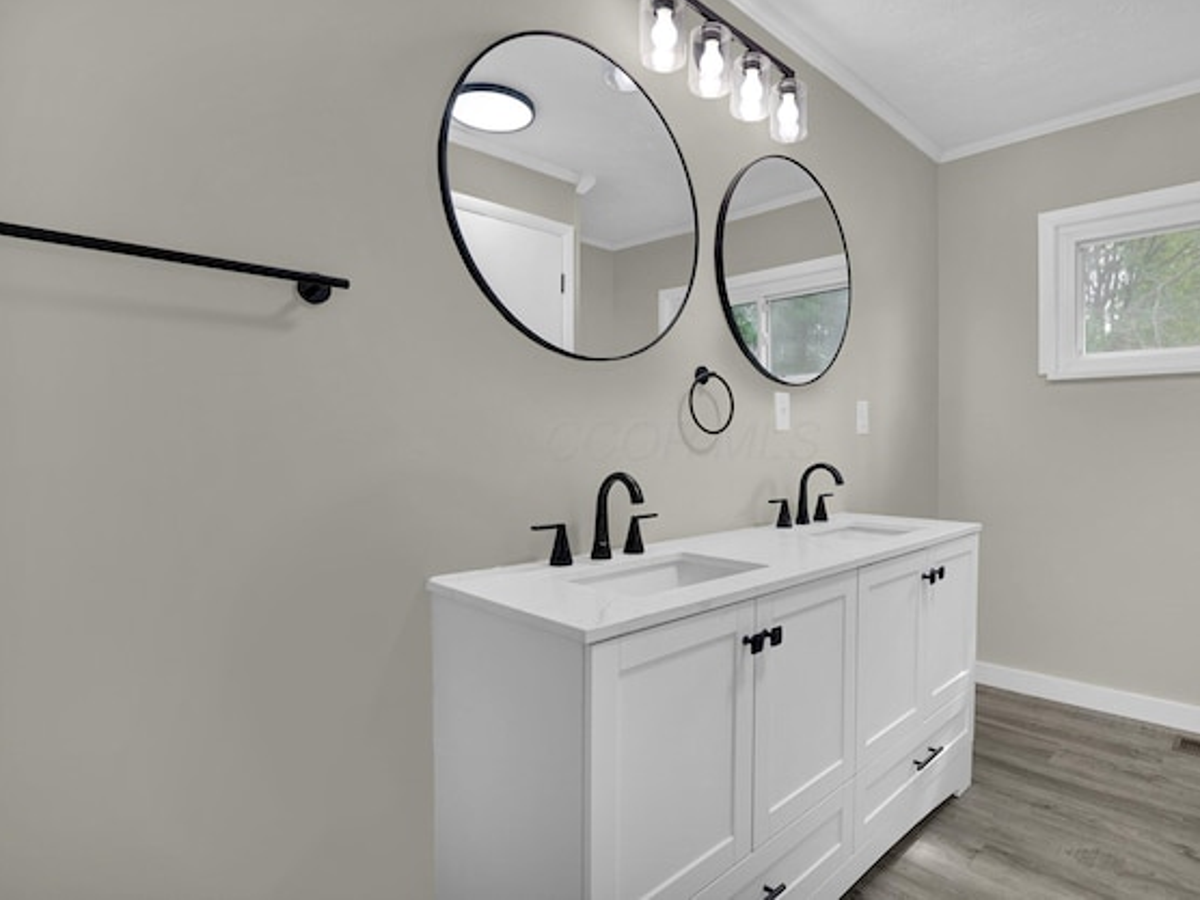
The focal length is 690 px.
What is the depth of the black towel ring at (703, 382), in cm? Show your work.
Opposite edges: (707, 366), (707, 435)
True size ≈ 20.1 cm
Apparent size = 435 − 366 = 69 px
Depth = focal length × true size / apparent size = 690 × 20.1 / 69 = 201.0 cm
